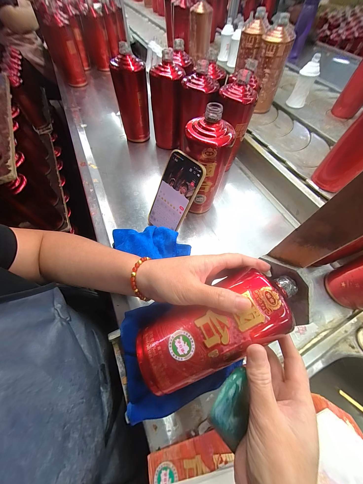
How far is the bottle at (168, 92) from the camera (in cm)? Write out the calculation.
Opposite edges: (168, 47), (160, 148)
Actual size ≈ 28.4 cm
Size in the image = √((168 - 160)² + (148 - 47)²) = 101 px
Focal length ≈ 170 px
Depth = focal length · actual size / size in the image = 170 · 28.4 / 101 = 47.8 cm
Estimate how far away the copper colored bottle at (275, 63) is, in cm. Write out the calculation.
Opposite edges: (288, 14), (254, 112)
Actual size ≈ 31.1 cm
Size in the image = √((288 - 254)² + (112 - 14)²) = 104 px
Depth = focal length · actual size / size in the image = 170 · 31.1 / 104 = 50.8 cm
